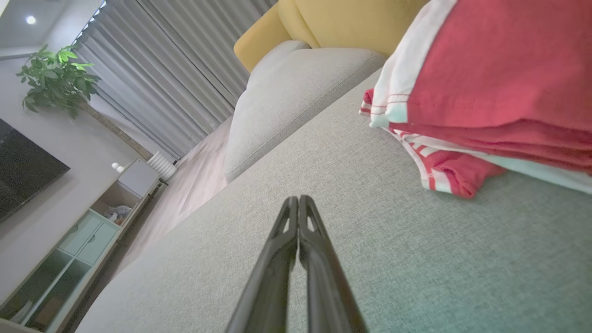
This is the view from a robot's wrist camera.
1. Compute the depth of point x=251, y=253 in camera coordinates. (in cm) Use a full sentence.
The z-distance from the camera to point x=251, y=253 is 22.9 cm.
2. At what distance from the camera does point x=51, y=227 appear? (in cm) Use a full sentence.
Point x=51, y=227 lies at roughly 191.6 cm from the camera.
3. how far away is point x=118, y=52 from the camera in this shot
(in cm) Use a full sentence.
Looking through the camera, point x=118, y=52 is about 300.4 cm away.
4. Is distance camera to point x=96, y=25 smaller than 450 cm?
Yes
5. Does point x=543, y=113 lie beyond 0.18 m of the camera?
No
